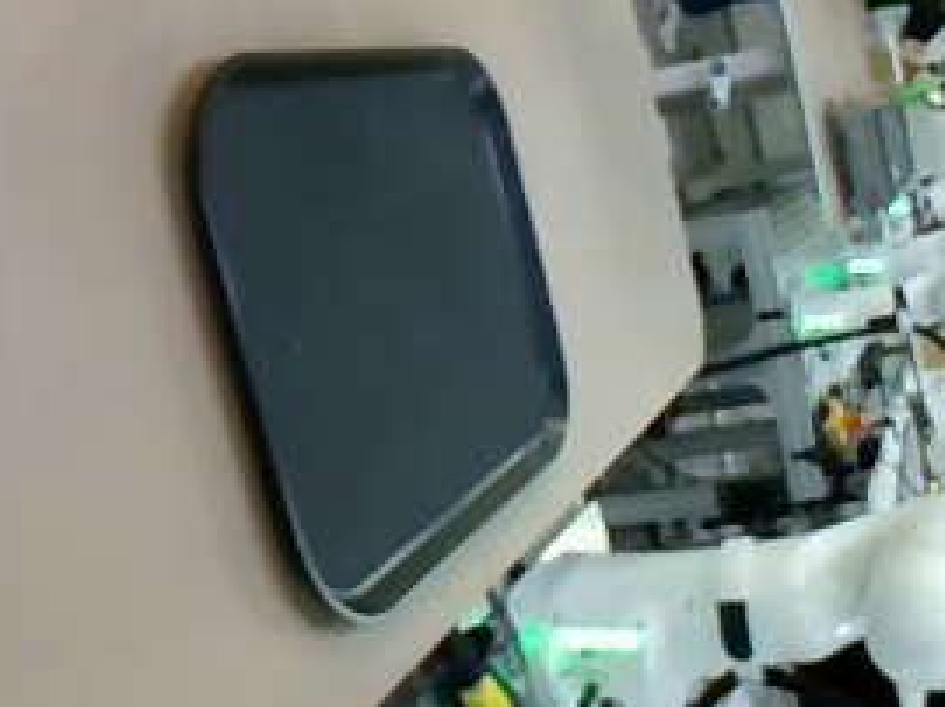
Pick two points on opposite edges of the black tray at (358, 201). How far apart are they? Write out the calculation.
Actual span ~ 26.1 cm
Edges: (323, 54), (444, 554)
Apparent span = sqrt((444 - 323)**2 + (554 - 54)**2) = 514 px
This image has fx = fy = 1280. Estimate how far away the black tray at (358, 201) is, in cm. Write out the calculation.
Distance from the camera = focal length * actual span / apparent span = 1280 * 26.1 / 514 = 65.0 cm
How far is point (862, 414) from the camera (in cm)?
261.8
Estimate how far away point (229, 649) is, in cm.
48.6
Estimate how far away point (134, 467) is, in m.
0.45
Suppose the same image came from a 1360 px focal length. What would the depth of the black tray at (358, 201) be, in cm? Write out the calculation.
Distance from the camera = focal length * actual span / apparent span = 1360 * 26.1 / 514 = 69.1 cm
